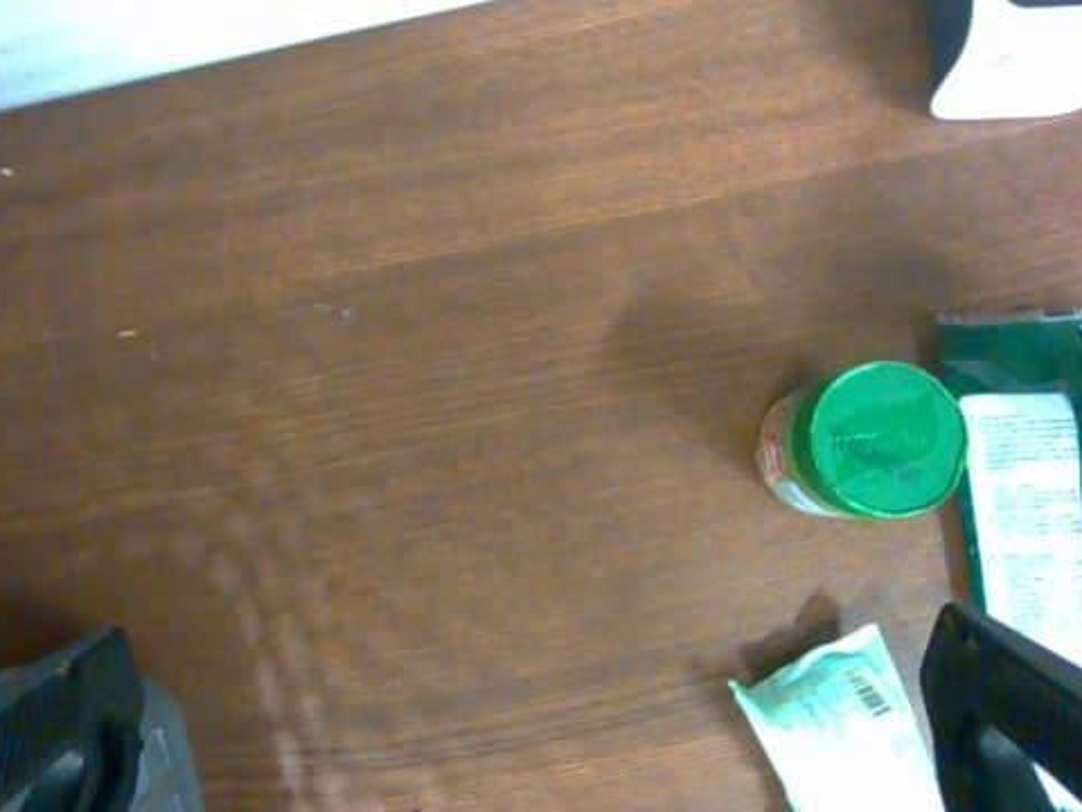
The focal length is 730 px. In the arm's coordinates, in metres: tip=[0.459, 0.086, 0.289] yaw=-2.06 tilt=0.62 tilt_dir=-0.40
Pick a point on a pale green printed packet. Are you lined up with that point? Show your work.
Pale green printed packet: at (830, 711)
Spot straight below the gripper: (546, 561)
Offset right in the image ~ 0.133 m
Offset up in the image ~ -0.066 m
Image right, in the arm's axes = (cos(yaw), sin(yaw)) = (cos(-2.06), sin(-2.06)) = (-0.470, -0.883)
Image up, in the arm's axes = (-sin(yaw), cos(yaw)) = (0.883, -0.470)
Move = offset right * image right + offset up * image up = 0.133 * (-0.470, -0.883) + (-0.066) * (0.883, -0.470) = (-0.121, -0.086) m
New position = tip + move = (0.459, 0.086) + (-0.121, -0.086) = (0.338, 0.000) m
Distance to move = sqrt((-0.121)**2 + (-0.086)**2) = 0.148 m
Lined up (within 0.02 m)? 0.148 >= 0.02, so no
